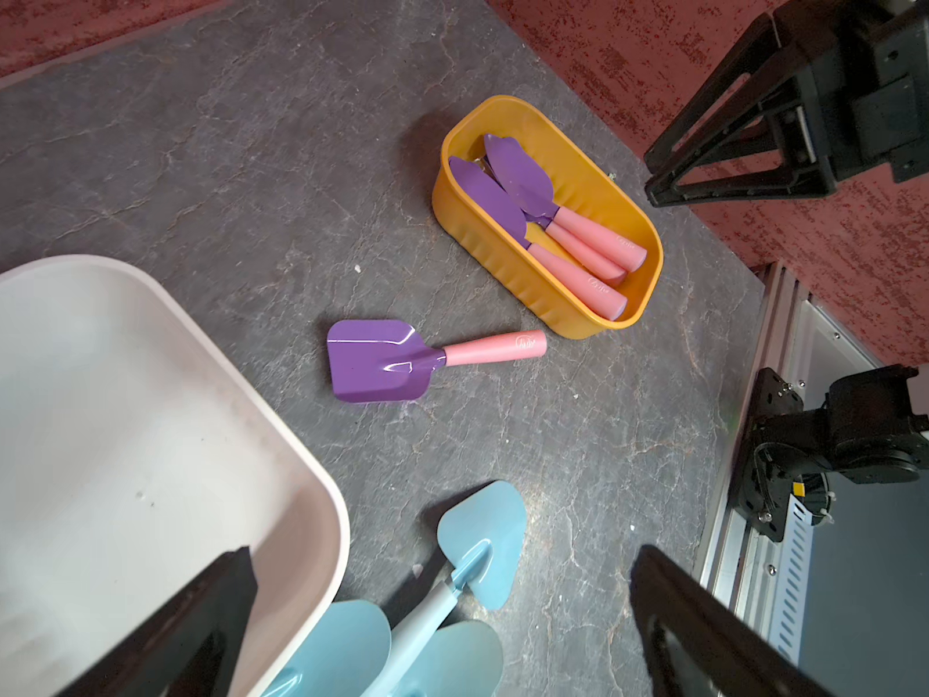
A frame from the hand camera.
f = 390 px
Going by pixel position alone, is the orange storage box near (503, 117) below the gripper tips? no
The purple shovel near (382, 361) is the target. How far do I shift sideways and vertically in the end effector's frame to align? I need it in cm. 4.7 to the left / 7.3 down
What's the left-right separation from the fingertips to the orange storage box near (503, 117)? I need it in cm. 7.1 to the right
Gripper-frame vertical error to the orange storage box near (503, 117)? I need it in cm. 10.3 up
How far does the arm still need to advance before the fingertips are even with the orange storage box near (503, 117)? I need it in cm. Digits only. 42.5
